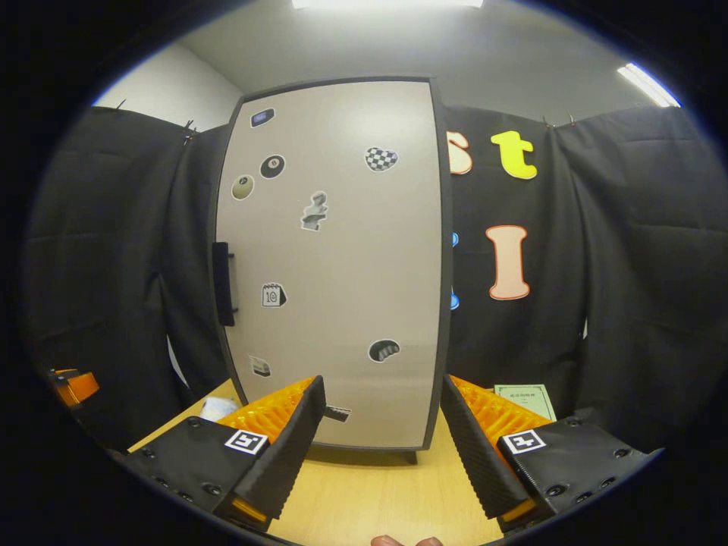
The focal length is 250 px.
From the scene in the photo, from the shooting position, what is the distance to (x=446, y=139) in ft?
0.966

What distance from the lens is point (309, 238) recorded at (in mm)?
340

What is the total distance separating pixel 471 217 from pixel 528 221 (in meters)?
0.255

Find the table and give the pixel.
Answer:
(367,493)

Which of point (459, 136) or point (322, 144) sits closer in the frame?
point (322, 144)

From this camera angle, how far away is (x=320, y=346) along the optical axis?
359mm

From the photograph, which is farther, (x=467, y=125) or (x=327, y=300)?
(x=467, y=125)

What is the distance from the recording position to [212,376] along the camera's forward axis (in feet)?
3.037

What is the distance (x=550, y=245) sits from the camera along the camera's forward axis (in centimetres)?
71.1

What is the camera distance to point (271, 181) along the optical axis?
13.34 inches

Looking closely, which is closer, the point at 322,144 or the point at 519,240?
the point at 322,144

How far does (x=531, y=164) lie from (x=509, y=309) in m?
0.735

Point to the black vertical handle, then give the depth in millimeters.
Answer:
(224, 282), 330 millimeters

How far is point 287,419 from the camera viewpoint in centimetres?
8.8

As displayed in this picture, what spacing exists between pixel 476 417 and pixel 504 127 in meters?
1.242

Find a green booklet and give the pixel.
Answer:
(525, 398)

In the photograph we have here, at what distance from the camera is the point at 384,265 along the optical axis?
33.2 centimetres

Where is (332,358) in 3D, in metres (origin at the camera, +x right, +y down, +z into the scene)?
(-0.052, 0.153, 0.359)

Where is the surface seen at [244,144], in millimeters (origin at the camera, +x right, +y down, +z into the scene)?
(-221, -262, 340)

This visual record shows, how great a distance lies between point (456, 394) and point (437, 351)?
247mm
